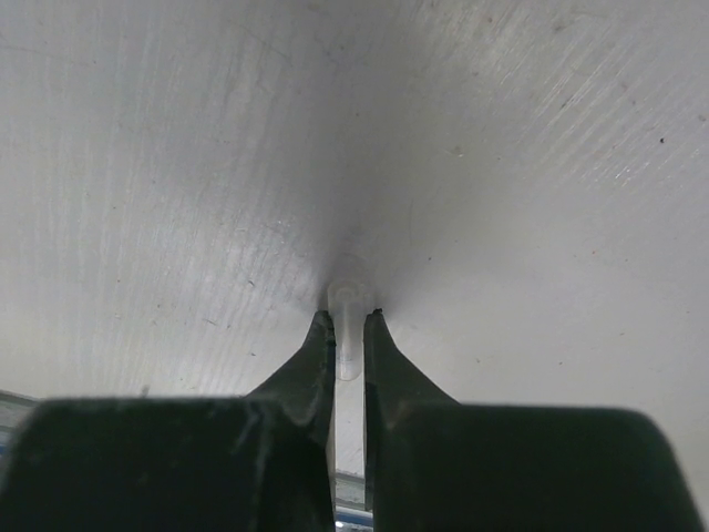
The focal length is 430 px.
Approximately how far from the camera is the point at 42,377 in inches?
6.77

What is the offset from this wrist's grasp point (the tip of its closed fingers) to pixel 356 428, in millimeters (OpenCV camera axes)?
(1, 55, 47)

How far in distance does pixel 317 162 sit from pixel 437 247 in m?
0.045

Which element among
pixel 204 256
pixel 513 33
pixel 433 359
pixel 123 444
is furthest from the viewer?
pixel 433 359

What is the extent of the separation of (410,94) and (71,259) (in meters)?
0.114

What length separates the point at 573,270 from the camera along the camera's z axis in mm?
137

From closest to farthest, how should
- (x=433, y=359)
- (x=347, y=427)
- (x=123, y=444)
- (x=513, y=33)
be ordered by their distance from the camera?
(x=123, y=444), (x=513, y=33), (x=433, y=359), (x=347, y=427)

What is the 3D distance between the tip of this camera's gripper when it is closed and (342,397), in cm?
4.7

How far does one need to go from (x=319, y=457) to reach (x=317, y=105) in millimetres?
82

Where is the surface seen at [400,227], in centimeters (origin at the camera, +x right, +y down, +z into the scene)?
(1.3, -1.2, 12.6)

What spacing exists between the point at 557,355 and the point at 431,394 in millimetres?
104

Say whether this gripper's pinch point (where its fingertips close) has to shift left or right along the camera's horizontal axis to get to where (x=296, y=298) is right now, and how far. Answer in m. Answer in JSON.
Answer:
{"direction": "left", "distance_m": 0.019}

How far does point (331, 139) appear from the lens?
0.109 meters

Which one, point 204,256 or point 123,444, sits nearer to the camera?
point 123,444

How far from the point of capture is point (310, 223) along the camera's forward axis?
0.411 ft

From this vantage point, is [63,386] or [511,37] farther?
[63,386]

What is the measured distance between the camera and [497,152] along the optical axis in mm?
111

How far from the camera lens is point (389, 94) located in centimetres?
10.2

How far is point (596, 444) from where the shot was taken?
3.2cm

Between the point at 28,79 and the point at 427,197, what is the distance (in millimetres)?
101

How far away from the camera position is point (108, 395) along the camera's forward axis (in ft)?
0.588

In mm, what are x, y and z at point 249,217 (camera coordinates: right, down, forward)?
(-31, -15, 124)

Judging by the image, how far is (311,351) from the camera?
0.103 meters

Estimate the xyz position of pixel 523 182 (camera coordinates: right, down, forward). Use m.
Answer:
(0.046, -0.024, 0.117)

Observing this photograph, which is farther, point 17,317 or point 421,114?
point 17,317

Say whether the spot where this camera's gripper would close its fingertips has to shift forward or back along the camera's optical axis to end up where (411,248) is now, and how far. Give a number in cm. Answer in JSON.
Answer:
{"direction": "back", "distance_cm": 1.8}
